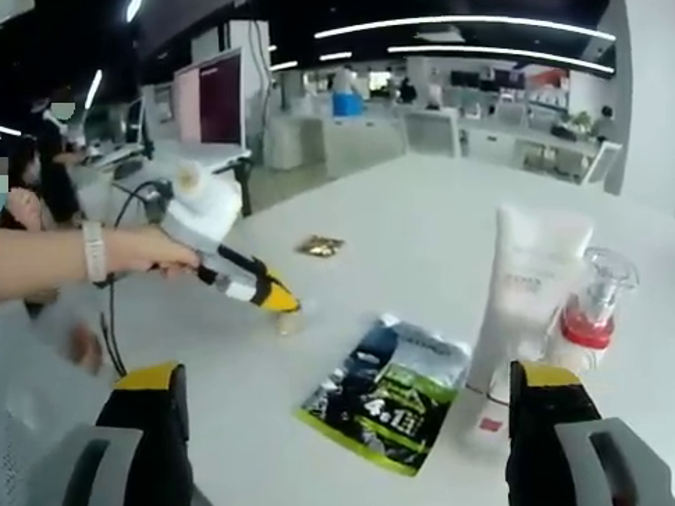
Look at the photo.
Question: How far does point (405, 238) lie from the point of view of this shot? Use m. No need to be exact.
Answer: 0.50

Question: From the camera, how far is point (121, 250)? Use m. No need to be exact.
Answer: 0.23

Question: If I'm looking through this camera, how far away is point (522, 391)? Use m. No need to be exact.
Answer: 0.08

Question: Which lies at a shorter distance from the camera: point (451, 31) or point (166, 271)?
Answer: point (166, 271)

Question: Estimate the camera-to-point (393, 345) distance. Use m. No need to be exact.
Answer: 0.30

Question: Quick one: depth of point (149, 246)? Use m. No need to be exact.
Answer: 0.25

